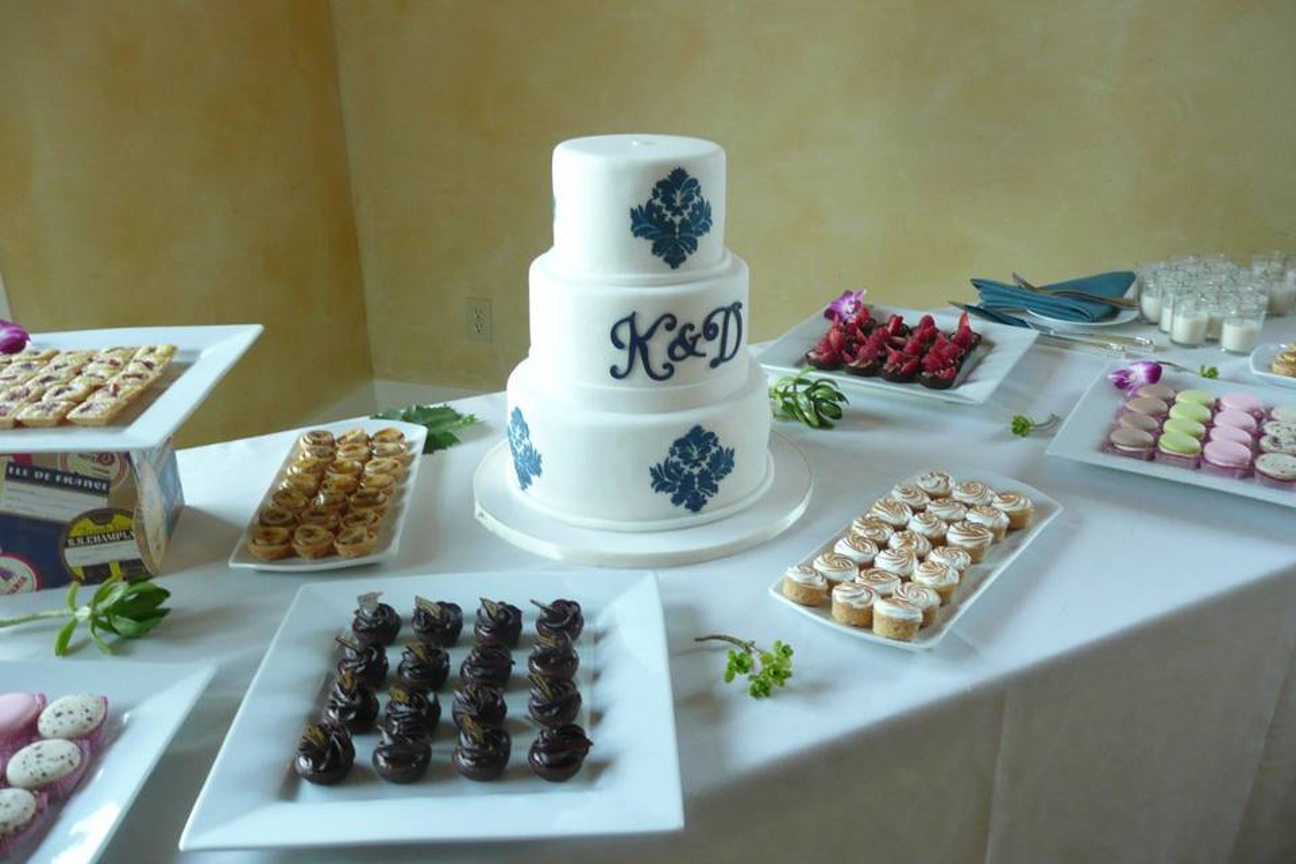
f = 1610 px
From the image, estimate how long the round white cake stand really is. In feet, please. 1.0 ft
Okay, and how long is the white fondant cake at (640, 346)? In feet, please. 1.2 ft
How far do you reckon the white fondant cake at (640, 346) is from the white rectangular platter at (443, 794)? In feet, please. 1.5 ft
